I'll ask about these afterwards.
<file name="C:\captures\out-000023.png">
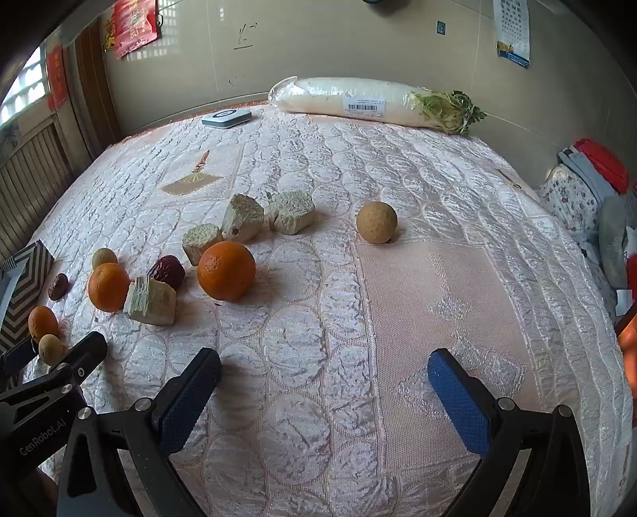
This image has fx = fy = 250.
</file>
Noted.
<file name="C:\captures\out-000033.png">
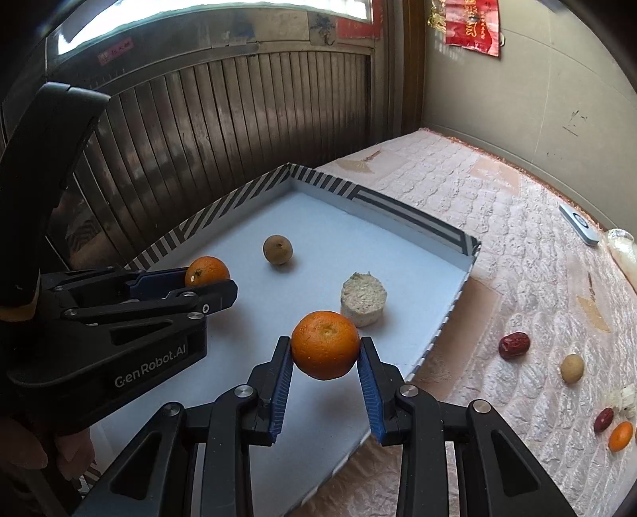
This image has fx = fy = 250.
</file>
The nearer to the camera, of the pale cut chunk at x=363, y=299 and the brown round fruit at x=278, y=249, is the pale cut chunk.
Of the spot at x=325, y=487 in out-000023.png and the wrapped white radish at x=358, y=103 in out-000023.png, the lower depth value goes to the spot at x=325, y=487 in out-000023.png.
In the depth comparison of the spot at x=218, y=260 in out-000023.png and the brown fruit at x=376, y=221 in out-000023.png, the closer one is the spot at x=218, y=260 in out-000023.png.
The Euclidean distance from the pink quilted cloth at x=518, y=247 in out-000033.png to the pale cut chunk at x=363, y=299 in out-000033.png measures 212 mm.
